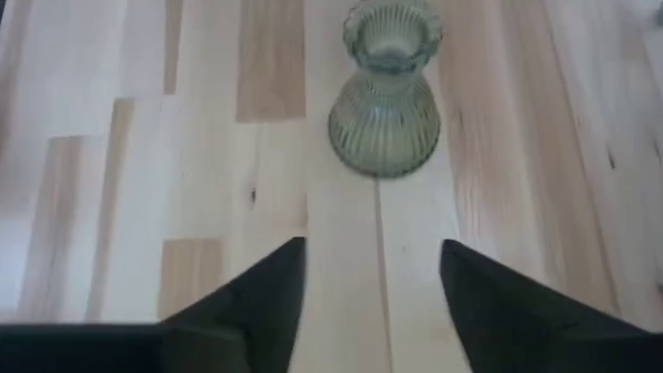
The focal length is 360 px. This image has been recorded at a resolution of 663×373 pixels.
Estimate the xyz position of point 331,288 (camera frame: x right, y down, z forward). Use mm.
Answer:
(0, 58, 205)

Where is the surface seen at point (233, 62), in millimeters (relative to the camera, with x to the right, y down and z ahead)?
(-67, -85, 251)

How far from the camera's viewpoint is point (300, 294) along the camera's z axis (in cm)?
9.7

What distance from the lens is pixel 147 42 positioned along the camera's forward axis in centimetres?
26.3

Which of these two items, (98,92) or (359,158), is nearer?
(359,158)

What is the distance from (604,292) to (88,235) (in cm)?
30.4

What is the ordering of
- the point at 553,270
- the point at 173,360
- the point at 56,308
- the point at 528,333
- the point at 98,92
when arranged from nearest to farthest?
the point at 173,360
the point at 528,333
the point at 553,270
the point at 56,308
the point at 98,92

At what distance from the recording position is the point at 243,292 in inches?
2.77

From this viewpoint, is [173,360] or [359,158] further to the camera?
[359,158]

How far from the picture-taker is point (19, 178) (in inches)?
9.58

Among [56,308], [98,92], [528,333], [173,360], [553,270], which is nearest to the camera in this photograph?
[173,360]

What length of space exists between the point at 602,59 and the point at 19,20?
0.414 meters

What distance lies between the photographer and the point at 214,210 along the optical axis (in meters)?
0.224

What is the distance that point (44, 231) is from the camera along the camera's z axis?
232mm

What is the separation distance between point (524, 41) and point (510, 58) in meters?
0.016

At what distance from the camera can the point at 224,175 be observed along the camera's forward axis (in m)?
0.230

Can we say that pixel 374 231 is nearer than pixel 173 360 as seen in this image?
No

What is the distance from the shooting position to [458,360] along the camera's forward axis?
18.8 cm

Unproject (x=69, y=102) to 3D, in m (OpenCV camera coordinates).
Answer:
(-0.183, -0.058, 0.256)

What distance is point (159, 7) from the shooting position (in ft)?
0.887

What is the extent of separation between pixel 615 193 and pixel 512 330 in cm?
19.1

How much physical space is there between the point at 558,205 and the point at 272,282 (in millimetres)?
194

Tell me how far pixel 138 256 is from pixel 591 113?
291 mm
